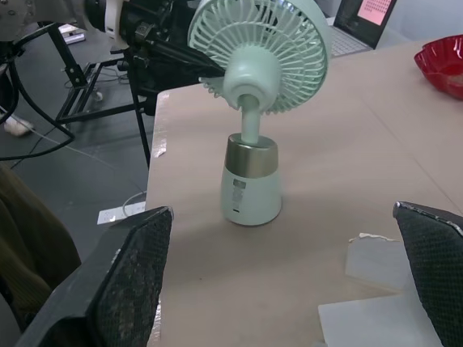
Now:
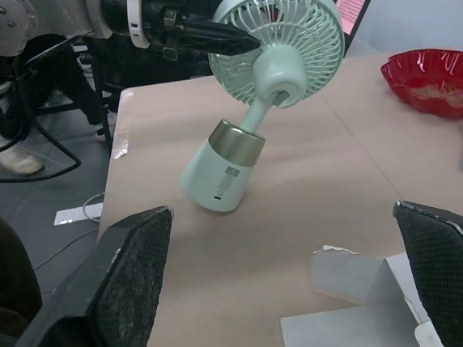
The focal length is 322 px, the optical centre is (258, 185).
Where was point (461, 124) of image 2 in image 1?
out of view
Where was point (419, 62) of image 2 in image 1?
[456, 48]
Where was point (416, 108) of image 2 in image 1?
[453, 96]
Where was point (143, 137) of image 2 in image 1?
[181, 136]
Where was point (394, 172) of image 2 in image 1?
[431, 162]
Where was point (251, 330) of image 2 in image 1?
[290, 316]
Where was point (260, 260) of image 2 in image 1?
[296, 250]
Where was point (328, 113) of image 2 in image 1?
[360, 106]
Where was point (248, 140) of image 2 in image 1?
moved
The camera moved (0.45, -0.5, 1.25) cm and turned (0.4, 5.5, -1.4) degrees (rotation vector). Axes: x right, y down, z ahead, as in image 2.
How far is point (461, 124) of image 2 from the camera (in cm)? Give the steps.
Match in image 1: out of view, so can't triangulate
Estimated depth ≈ 52.1 cm
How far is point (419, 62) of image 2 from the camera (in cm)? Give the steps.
Match in image 1: (456, 48)
Lens distortion: small
Without the rotation = (456, 48) rotated by (-0.4, -5.5, 1.4) degrees = (418, 62)
Shift in x = 418 − 419 = -1 px, too small to triangulate
Estimated depth ≈ 62.9 cm
